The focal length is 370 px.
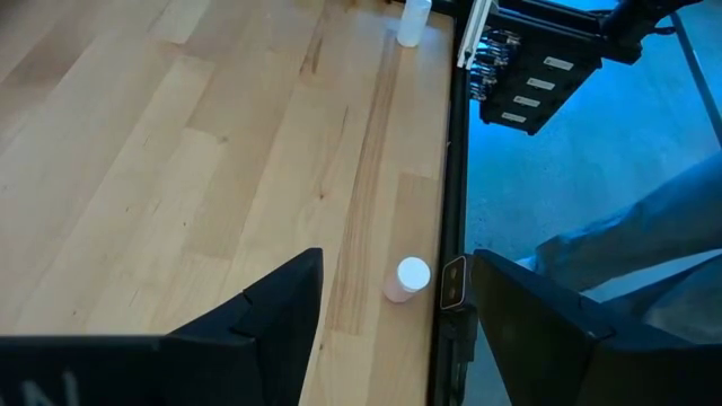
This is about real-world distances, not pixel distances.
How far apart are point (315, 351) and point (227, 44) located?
373 millimetres

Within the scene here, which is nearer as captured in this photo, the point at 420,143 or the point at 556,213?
the point at 420,143

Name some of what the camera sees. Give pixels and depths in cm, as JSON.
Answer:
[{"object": "small white-capped bottle", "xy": [407, 280], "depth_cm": 28.6}, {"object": "black table edge rail", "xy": [454, 226], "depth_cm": 38.5}]

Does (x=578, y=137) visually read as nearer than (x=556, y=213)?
No

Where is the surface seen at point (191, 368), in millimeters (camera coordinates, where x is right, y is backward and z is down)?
(-21, -43, 19)

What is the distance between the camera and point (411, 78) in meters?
0.474

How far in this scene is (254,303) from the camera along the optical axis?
71mm

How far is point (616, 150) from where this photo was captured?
1636mm

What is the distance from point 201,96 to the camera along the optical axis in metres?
0.406

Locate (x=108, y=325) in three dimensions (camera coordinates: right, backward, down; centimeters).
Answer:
(-20.6, -29.1, 9.6)

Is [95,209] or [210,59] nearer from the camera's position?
[95,209]

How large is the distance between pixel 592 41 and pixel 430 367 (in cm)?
52.8

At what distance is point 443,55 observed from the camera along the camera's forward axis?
50.6 cm

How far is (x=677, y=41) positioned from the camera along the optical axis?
7.029ft

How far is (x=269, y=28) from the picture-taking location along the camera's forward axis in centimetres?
47.1

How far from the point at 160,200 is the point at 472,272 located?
0.329 meters

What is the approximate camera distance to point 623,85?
6.107 feet

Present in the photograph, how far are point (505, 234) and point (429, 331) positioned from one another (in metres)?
1.109
